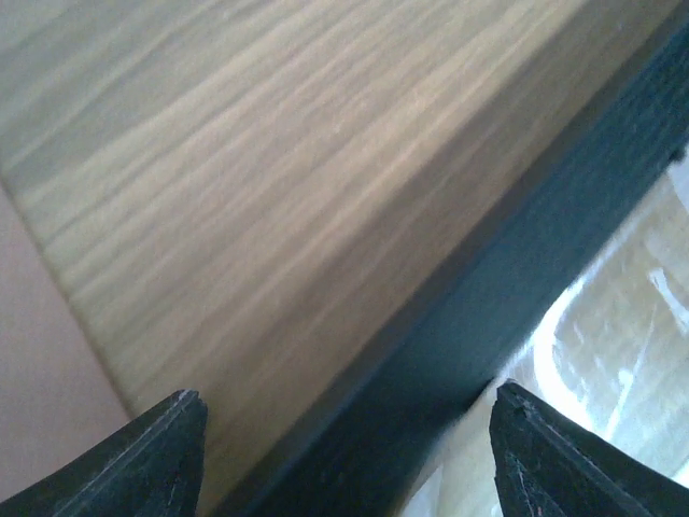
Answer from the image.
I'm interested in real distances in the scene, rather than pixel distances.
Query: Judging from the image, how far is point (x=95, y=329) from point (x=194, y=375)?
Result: roughly 2.6 cm
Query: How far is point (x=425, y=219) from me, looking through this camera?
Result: roughly 11.3 cm
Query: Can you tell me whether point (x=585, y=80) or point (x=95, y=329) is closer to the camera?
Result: point (x=95, y=329)
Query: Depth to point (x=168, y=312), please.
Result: roughly 10.2 cm
